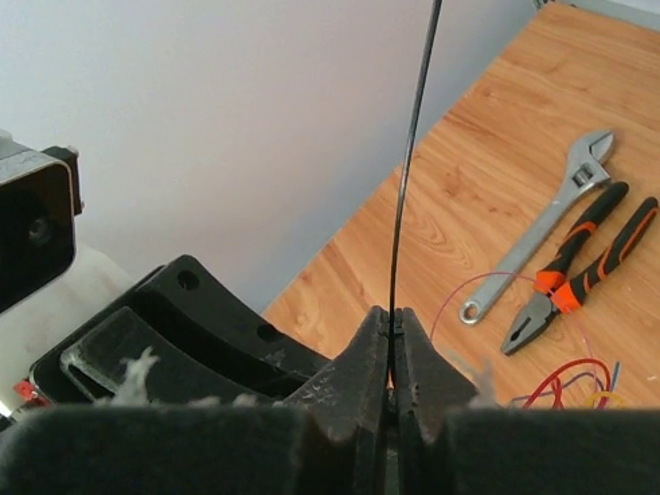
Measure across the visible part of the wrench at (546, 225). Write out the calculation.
Physical size ≈ 22.1 cm
Edge pixels: (490, 309), (611, 131)
Size in pixels = √((611 − 490)² + (309 − 131)²) = 215 px
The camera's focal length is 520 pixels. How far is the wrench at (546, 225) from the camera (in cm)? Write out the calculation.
Distance = focal length × physical size ÷ size in pixels = 520 × 22.1 ÷ 215 = 53.5 cm
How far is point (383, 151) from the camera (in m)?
0.751
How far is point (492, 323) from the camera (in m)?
0.533
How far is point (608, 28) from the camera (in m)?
0.616
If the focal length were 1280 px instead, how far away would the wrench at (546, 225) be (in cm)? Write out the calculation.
Distance = focal length × physical size ÷ size in pixels = 1280 × 22.1 ÷ 215 = 131.6 cm
